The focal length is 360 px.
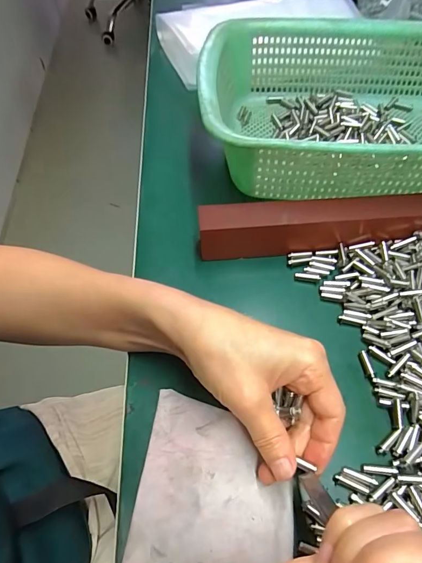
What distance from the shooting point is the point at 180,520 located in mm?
198

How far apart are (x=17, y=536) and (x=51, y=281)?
0.645ft

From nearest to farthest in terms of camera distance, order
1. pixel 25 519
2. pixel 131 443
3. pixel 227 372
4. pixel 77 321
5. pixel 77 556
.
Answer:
pixel 227 372 < pixel 131 443 < pixel 77 321 < pixel 25 519 < pixel 77 556

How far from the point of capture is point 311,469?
18.8 cm

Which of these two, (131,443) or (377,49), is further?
(377,49)

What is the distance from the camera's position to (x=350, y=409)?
0.240 m

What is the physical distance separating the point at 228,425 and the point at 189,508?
5.2 centimetres

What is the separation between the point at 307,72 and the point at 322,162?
199 mm

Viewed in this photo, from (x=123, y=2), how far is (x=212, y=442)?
104.79 inches

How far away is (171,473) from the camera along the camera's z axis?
0.213 meters

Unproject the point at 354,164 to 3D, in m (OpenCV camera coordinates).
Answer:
(0.114, -0.089, 0.286)

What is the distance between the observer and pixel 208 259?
1.024 feet

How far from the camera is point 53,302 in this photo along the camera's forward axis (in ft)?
0.843

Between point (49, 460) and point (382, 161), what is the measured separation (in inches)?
15.87

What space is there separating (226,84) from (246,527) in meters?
0.408

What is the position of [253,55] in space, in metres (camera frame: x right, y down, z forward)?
(0.050, -0.239, 0.417)

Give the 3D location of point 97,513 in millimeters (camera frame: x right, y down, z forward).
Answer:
(-116, 244, 368)

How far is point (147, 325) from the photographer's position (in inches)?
8.80

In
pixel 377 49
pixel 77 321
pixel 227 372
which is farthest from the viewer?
pixel 377 49

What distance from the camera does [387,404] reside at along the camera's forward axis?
22.9 centimetres

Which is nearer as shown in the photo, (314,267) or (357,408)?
(357,408)

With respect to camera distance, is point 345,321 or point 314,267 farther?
point 314,267

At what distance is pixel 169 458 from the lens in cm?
21.8
